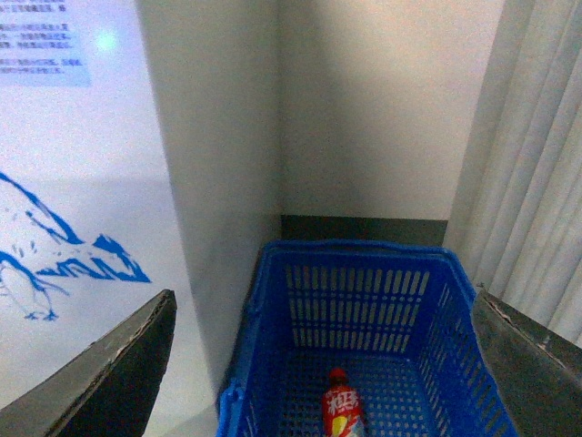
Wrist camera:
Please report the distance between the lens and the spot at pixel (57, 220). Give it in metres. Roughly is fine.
0.27 m.
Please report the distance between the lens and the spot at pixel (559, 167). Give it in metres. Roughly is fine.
0.50 m.
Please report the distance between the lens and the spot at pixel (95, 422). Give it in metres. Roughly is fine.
0.07 m.
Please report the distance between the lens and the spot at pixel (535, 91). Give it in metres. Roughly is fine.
0.53 m.
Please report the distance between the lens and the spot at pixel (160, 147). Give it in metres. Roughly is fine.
0.24 m.
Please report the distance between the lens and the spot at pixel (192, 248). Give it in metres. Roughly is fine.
0.30 m.
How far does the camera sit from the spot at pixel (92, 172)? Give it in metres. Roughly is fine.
0.25 m.
